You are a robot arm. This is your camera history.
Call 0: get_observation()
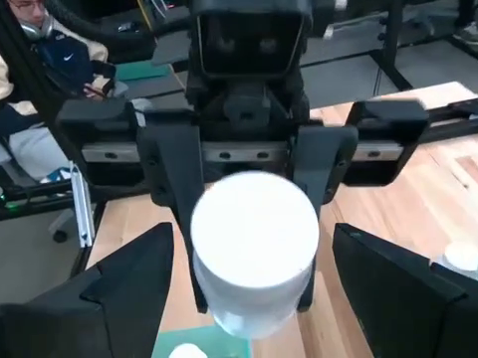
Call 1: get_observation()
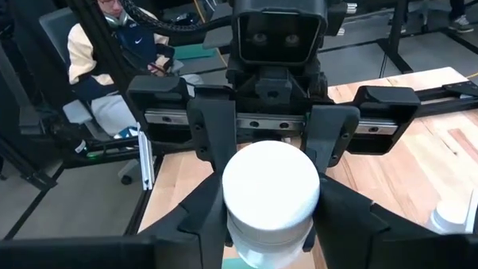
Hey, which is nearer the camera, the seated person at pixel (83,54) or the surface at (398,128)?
the surface at (398,128)

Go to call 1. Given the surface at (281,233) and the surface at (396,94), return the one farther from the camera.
the surface at (396,94)

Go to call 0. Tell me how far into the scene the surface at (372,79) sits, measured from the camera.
95.7 in

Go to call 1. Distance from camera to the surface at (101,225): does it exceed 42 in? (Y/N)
Y

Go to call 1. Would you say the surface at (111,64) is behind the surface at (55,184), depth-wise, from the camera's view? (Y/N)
N

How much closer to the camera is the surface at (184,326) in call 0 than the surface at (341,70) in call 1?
76.3 in

